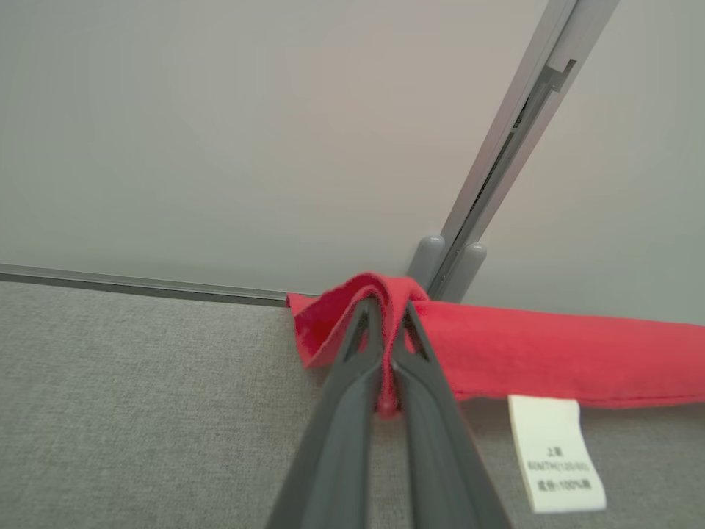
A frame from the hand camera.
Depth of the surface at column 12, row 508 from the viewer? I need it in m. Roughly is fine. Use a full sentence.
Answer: The camera is separated from the surface at column 12, row 508 by 0.13 m.
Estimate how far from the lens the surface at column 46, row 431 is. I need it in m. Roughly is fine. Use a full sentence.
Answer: The distance between the lens and the surface at column 46, row 431 is 0.15 m.
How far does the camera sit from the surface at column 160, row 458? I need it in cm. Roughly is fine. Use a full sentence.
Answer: Seen from the camera, the surface at column 160, row 458 lies at a depth of 15 cm.
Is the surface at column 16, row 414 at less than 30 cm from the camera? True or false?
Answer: True.
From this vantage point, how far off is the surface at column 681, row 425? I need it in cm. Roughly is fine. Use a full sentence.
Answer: Seen from the camera, the surface at column 681, row 425 lies at a depth of 21 cm.
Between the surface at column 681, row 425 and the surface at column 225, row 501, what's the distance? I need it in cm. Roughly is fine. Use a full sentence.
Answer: The surface at column 225, row 501 lies at a distance from the surface at column 681, row 425 of about 28 cm.
